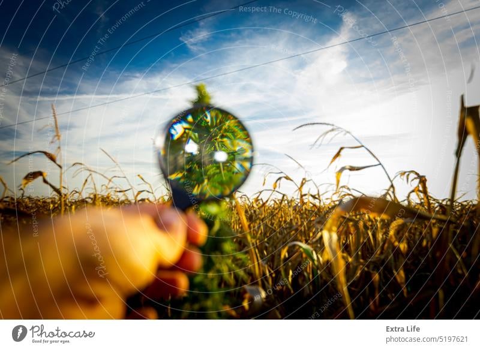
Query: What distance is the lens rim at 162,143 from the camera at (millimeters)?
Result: 273mm
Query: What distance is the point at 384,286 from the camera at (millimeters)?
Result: 229mm
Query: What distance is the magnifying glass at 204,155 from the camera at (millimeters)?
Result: 302mm
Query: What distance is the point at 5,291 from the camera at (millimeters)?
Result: 221mm
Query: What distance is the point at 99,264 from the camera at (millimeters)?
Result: 214mm
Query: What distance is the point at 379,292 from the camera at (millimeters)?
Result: 225mm
